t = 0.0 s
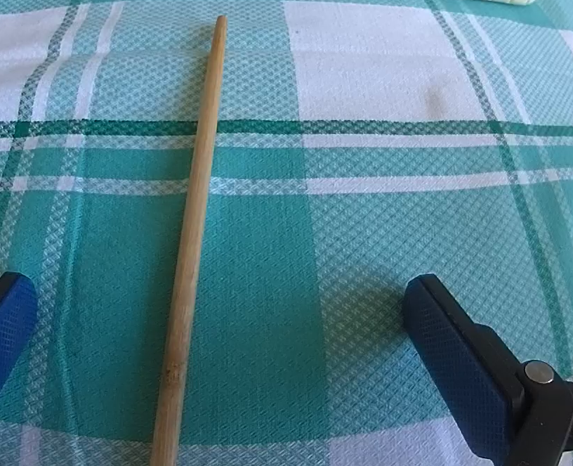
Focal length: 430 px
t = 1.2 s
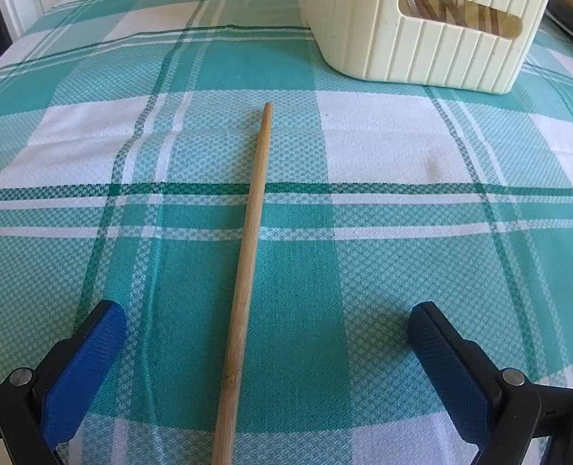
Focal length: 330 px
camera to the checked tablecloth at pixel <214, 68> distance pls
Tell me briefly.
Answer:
7.6 in.
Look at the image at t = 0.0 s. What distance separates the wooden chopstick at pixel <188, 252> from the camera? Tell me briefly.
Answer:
About 4.6 in.
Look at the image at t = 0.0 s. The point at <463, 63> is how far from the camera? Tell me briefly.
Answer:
6.7 in or so.
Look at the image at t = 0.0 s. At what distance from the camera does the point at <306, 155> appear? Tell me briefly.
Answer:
5.4 in, roughly.
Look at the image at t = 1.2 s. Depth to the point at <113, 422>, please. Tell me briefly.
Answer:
It's about 3.4 in away.
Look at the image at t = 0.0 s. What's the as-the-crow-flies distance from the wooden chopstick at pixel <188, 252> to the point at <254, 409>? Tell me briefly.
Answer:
About 1.8 in apart.
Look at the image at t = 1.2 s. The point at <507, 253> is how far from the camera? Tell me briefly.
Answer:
Around 5.1 in.
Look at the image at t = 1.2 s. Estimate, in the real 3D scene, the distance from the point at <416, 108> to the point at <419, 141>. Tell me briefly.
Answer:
Close to 1.3 in.
